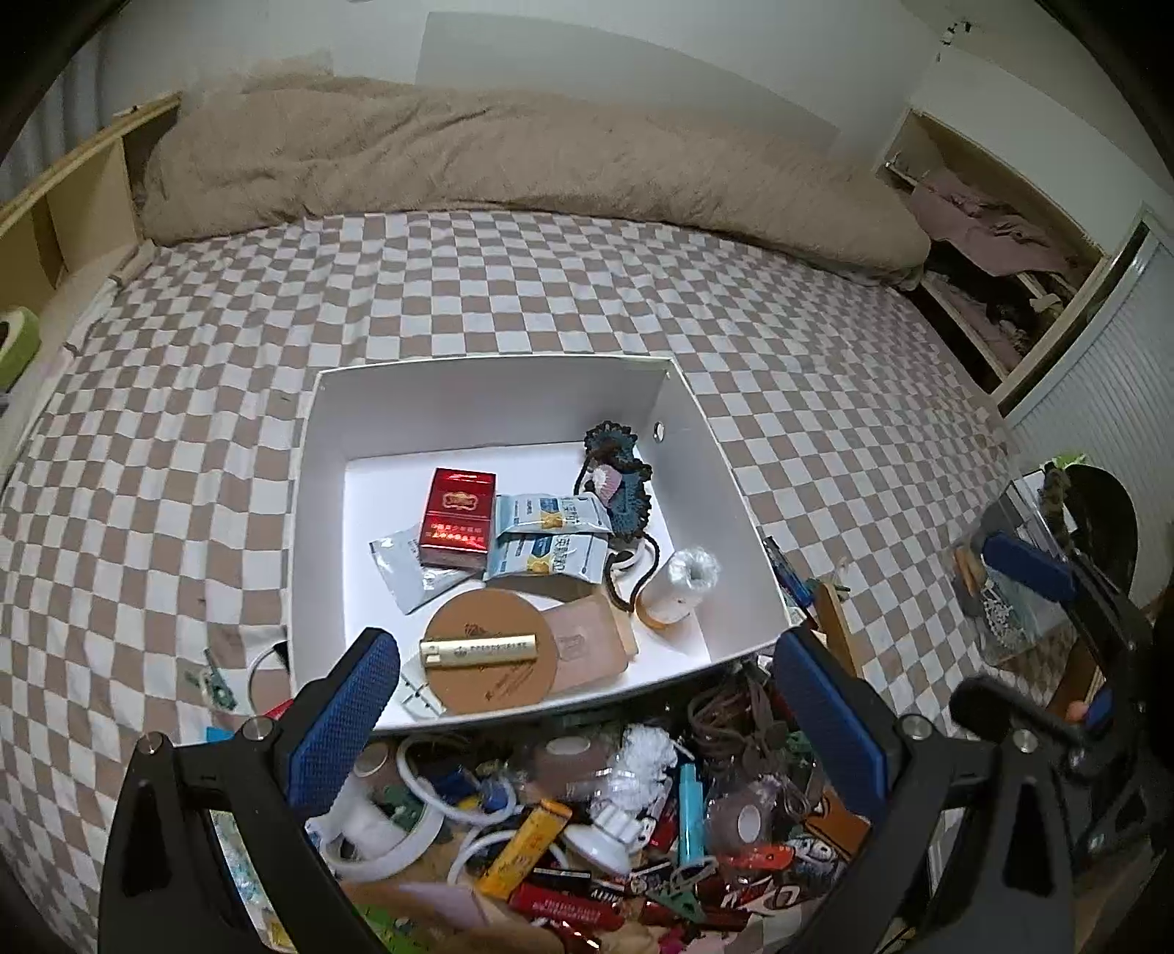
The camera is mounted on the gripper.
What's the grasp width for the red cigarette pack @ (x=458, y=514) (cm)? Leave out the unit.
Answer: 5.5
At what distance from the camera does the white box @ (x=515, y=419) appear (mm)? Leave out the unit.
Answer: 410
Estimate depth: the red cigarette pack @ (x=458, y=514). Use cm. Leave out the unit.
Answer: 35.8
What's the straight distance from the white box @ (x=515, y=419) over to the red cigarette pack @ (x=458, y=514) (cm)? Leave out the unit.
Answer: 10.8
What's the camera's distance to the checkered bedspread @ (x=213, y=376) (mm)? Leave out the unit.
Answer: 386
